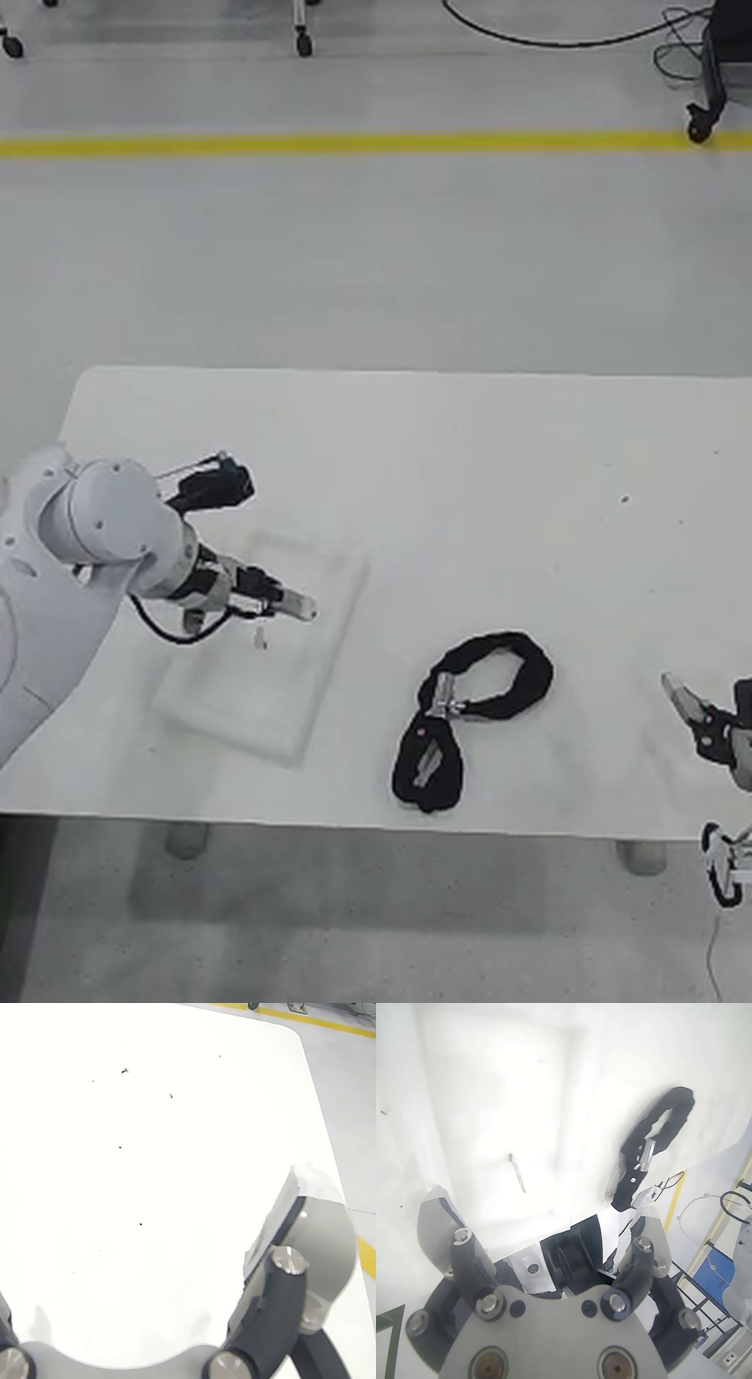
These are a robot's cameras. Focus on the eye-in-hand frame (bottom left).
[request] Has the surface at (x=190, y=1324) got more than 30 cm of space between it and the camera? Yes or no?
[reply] no
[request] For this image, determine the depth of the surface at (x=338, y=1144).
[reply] About 144.2 cm.
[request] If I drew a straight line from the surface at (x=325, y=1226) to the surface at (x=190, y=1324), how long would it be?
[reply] 18.2 cm or so.
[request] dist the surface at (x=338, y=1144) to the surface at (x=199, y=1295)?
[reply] Roughly 136.7 cm.
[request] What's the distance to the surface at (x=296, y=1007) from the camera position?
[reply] About 216.2 cm from the camera.
